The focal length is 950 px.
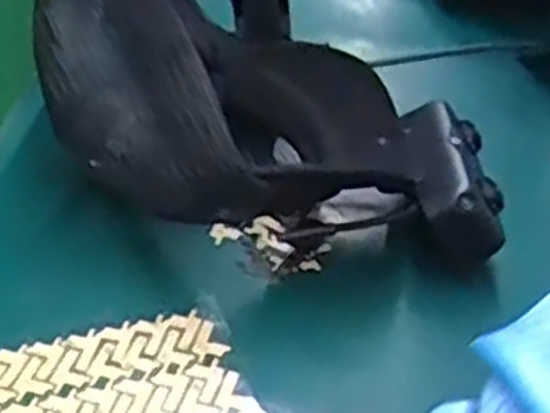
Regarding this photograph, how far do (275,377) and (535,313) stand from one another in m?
0.181

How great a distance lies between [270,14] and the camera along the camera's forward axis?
0.568 m

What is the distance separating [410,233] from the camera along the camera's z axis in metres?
0.505

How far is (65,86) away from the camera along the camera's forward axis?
0.472m

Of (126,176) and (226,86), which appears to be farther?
(226,86)

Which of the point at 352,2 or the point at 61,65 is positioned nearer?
the point at 61,65

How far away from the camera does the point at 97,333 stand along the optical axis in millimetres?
448

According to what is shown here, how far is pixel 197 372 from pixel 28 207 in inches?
5.23

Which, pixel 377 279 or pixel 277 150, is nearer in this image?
pixel 377 279

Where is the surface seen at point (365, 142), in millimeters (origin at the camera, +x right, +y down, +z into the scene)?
(49, -35, 529)

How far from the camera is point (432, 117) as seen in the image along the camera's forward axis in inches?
21.17

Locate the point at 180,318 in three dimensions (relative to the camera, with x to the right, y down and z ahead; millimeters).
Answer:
(-46, 54, 462)

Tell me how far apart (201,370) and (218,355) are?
13 millimetres

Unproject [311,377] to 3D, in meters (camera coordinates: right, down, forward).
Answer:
(0.017, 0.080, 0.444)

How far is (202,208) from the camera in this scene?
46.9 centimetres

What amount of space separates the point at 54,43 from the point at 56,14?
0.020m

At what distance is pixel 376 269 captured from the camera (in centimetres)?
50.1

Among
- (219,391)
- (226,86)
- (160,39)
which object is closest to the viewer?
(219,391)

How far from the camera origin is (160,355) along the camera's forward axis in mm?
442

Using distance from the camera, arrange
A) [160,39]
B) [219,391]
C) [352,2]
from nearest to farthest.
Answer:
[219,391], [160,39], [352,2]

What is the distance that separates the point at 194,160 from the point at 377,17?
0.357 meters

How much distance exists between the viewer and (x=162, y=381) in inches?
16.92

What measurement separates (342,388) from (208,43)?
0.234 m
